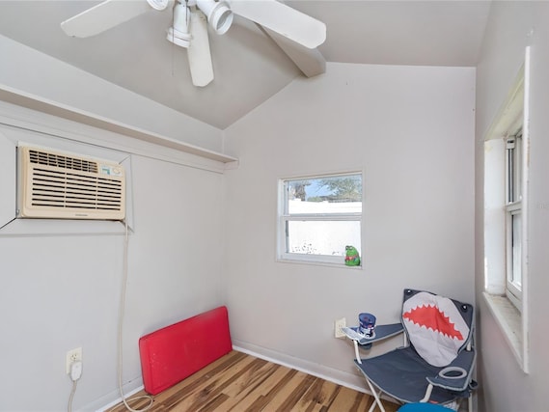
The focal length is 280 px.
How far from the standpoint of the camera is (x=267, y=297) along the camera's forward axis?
2.73 meters

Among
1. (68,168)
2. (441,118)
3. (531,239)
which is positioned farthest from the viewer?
(441,118)

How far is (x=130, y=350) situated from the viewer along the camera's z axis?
2131 millimetres

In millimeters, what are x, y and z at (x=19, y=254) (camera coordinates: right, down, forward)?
(-1471, 278, 1575)

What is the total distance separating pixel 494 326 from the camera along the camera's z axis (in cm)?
142

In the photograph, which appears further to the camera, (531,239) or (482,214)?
(482,214)

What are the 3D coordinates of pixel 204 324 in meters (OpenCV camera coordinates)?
(-0.65, 1.10, 2.60)

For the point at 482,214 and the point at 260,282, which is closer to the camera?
the point at 482,214

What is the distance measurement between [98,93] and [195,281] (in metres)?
1.76

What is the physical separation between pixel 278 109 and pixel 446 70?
135 centimetres

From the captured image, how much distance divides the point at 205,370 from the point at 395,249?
190cm

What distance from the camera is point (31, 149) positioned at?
5.10 feet

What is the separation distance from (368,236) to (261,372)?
149 centimetres

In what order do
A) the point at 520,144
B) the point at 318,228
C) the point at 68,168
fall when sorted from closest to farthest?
the point at 520,144 < the point at 68,168 < the point at 318,228

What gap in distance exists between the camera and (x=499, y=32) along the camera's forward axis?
1.28 meters

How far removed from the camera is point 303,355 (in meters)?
2.53

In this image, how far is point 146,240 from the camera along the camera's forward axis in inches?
88.8

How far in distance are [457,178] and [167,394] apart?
262 centimetres

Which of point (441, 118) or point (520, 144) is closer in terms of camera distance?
point (520, 144)

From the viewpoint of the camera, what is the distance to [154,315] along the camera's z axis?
230cm

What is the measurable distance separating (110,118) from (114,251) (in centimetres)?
97

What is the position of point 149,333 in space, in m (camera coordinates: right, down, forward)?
(-1.01, 1.03, 2.25)

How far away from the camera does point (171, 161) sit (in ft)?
8.06
